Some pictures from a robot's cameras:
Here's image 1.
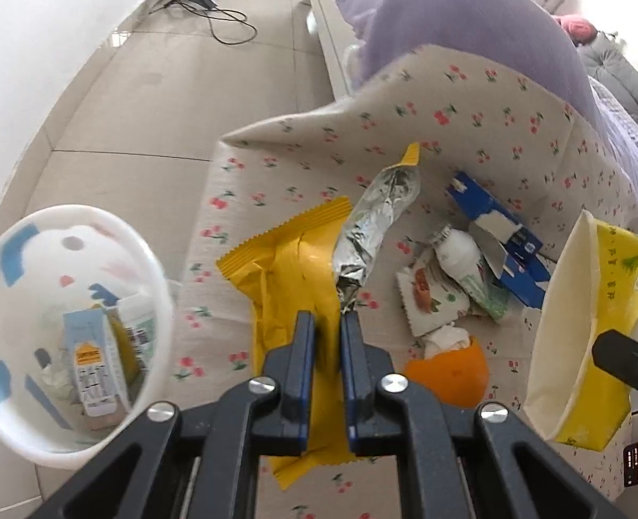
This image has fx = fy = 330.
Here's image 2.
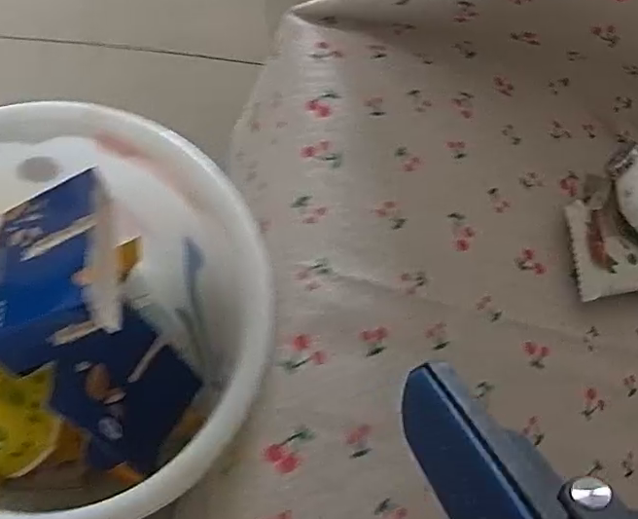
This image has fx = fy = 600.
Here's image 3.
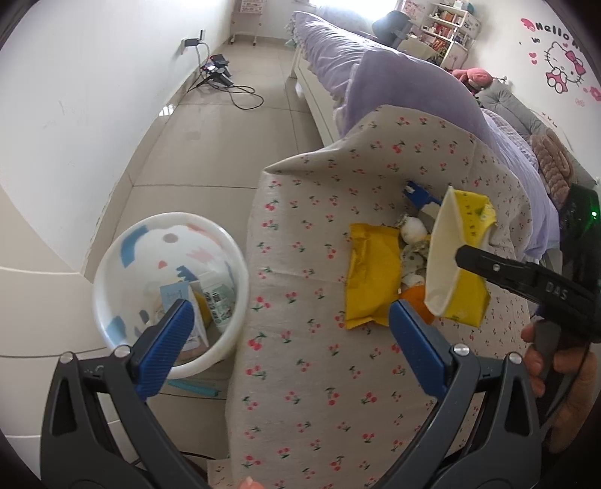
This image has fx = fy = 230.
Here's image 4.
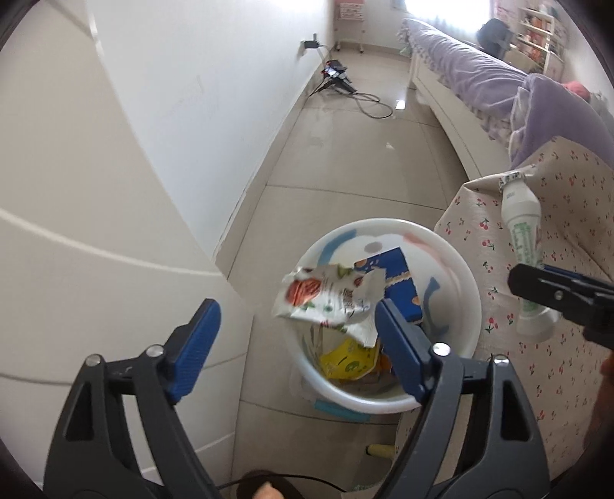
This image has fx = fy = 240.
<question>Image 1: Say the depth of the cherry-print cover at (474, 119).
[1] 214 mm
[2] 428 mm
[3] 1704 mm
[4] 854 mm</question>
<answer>[1]</answer>
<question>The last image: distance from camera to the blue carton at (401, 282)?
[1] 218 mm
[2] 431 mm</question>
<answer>[1]</answer>
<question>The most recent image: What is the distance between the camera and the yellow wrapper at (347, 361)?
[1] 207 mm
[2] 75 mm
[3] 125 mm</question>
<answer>[1]</answer>
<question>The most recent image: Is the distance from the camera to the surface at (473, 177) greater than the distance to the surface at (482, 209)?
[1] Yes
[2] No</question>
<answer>[1]</answer>
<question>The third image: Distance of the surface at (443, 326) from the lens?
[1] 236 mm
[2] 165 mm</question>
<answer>[1]</answer>
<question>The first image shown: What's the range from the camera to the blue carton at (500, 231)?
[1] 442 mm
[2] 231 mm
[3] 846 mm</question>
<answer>[2]</answer>
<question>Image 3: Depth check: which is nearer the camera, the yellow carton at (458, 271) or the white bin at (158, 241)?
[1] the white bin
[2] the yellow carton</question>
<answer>[2]</answer>
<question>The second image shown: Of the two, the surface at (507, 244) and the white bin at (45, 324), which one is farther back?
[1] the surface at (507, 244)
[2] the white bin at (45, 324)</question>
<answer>[1]</answer>
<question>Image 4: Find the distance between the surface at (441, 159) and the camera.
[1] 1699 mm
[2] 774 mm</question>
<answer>[2]</answer>
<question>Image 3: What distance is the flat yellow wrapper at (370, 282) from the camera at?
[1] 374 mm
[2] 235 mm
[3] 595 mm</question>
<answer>[2]</answer>
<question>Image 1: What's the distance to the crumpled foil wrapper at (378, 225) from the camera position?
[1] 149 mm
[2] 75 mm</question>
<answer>[1]</answer>
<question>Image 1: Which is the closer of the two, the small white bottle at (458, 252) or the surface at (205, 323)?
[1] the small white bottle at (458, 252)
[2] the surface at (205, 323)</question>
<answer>[2]</answer>
